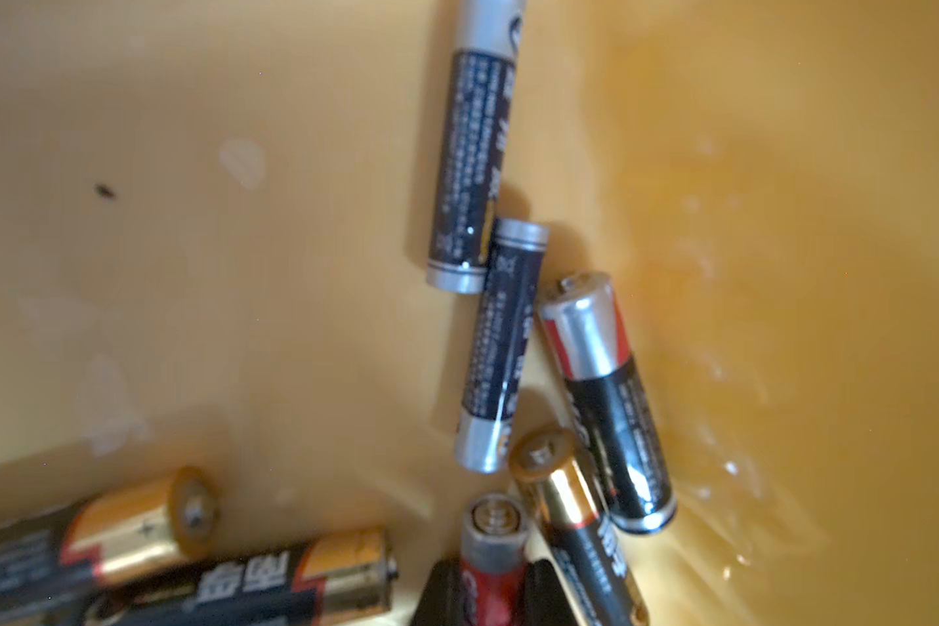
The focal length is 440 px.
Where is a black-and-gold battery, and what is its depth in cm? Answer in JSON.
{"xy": [31, 566], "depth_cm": 6.7}
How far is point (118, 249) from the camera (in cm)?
6.5
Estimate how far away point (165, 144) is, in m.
0.063
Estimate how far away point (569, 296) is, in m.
0.072
